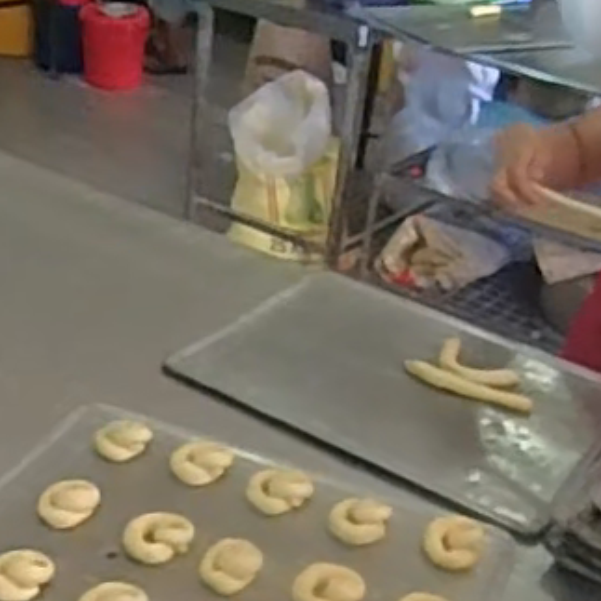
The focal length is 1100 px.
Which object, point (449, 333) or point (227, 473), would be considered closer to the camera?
point (227, 473)

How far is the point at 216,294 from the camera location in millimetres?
1484

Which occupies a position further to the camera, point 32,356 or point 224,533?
point 32,356

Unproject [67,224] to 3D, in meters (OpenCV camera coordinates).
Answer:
(-0.340, -0.112, 1.614)

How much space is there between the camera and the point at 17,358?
1.30 meters

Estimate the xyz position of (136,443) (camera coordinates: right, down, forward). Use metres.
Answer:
(-0.159, 0.139, 1.077)

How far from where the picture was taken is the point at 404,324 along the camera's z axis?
1.34 m

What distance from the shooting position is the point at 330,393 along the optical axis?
4.005 feet

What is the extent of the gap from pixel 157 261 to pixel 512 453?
0.61 metres

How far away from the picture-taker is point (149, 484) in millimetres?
1035

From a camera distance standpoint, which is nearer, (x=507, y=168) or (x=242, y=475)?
(x=242, y=475)

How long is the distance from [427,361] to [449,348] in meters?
0.05

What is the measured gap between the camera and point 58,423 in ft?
3.71

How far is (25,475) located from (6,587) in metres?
0.17

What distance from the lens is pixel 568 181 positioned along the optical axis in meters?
1.49

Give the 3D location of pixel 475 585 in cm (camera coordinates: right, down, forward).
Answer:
(15.4, 25.1, 96.7)

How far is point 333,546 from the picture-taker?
996 millimetres

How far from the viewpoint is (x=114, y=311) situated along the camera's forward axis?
4.655 feet

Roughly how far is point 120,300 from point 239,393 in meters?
0.33

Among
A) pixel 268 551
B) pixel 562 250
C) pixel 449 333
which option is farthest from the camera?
pixel 562 250

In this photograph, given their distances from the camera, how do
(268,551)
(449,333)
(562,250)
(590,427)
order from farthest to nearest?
(562,250), (449,333), (590,427), (268,551)

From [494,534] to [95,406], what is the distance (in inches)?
17.20

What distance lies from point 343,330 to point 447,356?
12.7 cm
